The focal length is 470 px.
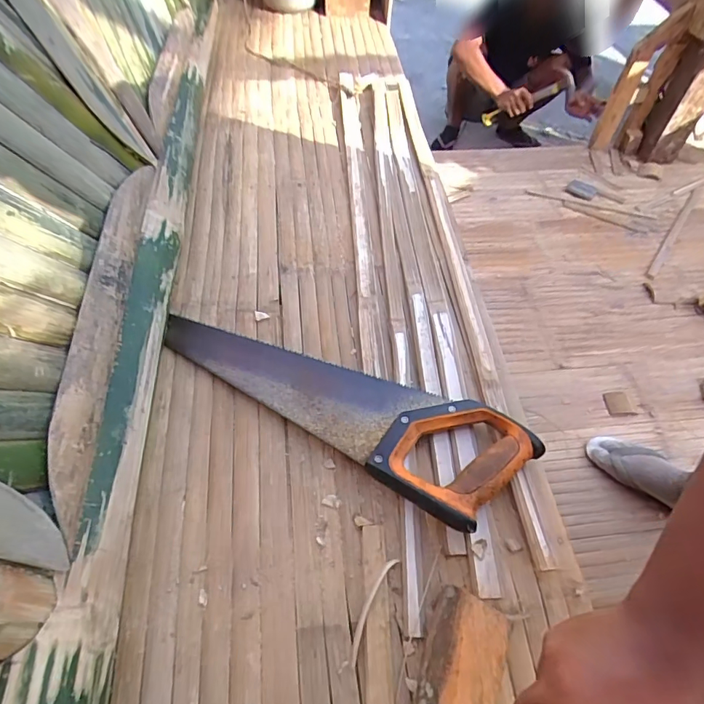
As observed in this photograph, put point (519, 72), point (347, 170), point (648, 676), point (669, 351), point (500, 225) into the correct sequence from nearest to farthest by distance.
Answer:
point (648, 676) < point (347, 170) < point (669, 351) < point (500, 225) < point (519, 72)

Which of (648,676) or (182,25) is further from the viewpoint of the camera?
(182,25)

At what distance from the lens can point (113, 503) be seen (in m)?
0.413

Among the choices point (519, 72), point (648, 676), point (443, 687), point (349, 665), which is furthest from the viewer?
point (519, 72)

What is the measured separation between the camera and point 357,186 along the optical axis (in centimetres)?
78.1

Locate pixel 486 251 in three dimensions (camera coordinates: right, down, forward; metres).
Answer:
(0.404, -0.304, 1.409)

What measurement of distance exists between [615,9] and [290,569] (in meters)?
2.170

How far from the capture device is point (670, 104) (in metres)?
1.485

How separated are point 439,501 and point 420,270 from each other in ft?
1.137

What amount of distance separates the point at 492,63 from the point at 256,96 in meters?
1.425

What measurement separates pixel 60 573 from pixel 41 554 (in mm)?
30

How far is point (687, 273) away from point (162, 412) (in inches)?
57.68

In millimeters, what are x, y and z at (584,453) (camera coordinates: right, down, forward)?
(514, 224, 1034)

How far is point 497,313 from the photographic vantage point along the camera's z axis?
1.259m

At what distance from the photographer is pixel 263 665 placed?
0.411 metres

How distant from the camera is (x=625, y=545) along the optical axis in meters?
0.909

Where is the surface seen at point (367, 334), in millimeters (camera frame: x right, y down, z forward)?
(20, -23, 604)

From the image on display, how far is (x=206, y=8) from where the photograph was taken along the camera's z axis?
987 mm

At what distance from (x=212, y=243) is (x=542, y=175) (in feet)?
4.295

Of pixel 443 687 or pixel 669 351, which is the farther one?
pixel 669 351

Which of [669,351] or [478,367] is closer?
[478,367]

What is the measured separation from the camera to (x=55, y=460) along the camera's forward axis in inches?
14.67

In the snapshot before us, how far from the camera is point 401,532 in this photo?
0.475 meters
